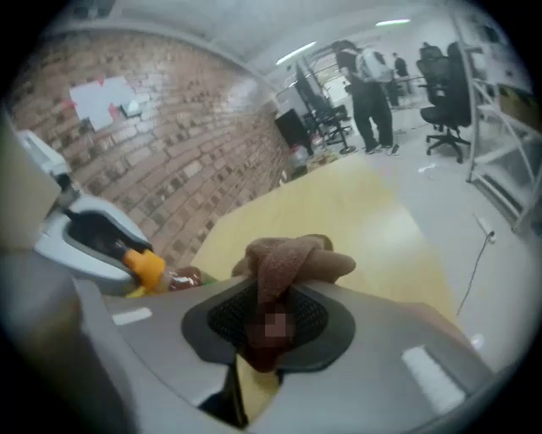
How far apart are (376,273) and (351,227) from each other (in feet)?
0.244

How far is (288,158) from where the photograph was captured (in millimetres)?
1938

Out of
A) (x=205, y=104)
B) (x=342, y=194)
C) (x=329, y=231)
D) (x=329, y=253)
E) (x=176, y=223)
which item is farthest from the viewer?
(x=205, y=104)

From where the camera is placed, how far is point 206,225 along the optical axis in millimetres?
545

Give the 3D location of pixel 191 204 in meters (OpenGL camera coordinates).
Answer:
(-0.350, 0.034, -0.514)

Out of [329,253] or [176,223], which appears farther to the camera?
[176,223]

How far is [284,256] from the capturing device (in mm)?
88

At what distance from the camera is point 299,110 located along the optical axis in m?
2.700

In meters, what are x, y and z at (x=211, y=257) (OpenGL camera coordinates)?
(-0.189, -0.141, -0.371)

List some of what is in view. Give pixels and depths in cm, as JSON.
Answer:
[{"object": "bunched brown cloth", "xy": [289, 260], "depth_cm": 8.7}]

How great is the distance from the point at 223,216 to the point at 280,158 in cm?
129.7

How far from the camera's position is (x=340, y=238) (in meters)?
0.168

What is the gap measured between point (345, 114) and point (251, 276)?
4.211 metres

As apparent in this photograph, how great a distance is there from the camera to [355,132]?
87.91 inches

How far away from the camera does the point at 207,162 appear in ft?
2.108

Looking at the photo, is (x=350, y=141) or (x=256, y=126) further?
(x=350, y=141)

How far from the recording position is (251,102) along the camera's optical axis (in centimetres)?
142.4

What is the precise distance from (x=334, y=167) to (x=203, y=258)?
0.494m
